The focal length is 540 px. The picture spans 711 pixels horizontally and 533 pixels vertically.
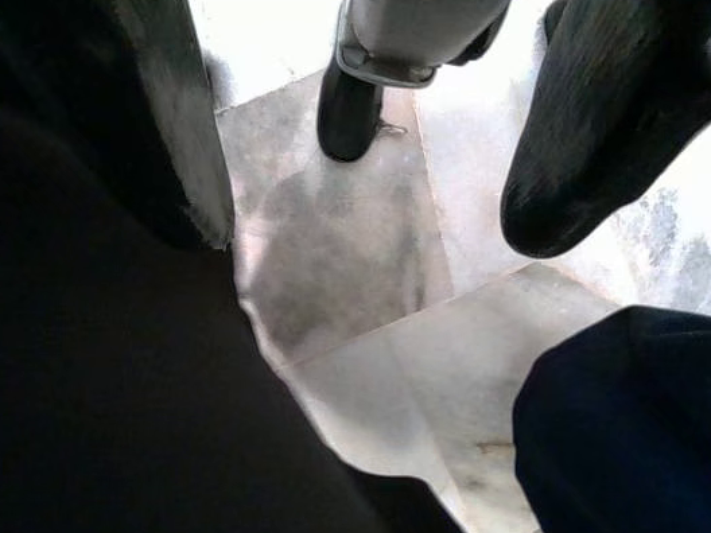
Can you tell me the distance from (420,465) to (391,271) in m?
0.266

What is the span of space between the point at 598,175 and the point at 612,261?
2.251 feet

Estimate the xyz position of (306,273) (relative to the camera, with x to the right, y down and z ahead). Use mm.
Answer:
(-60, 9, 665)

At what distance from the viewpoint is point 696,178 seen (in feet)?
2.273

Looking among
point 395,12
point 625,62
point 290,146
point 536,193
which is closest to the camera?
point 625,62

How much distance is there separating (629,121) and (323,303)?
24.19 inches

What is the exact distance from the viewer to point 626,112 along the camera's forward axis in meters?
0.066

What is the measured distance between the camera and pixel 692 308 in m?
0.710

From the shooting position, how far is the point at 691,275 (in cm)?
70.5

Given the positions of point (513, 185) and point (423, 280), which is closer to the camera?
point (513, 185)

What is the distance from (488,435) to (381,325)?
0.213 meters

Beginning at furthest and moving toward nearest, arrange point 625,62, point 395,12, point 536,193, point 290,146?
1. point 290,146
2. point 395,12
3. point 536,193
4. point 625,62

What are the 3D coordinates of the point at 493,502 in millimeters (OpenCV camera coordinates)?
(192, 327, 730)

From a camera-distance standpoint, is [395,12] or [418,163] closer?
[395,12]

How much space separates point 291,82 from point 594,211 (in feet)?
1.971

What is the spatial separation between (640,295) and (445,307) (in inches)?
10.17

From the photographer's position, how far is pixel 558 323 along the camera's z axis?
0.696m

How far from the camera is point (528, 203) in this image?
9.3 centimetres

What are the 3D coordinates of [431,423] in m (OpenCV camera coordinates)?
(0.101, 0.207, 0.704)

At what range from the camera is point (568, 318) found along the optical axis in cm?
69.6

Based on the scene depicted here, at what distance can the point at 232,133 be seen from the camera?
0.638 m

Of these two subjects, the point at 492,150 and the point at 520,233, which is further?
the point at 492,150

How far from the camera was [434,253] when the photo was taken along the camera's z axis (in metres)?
0.673
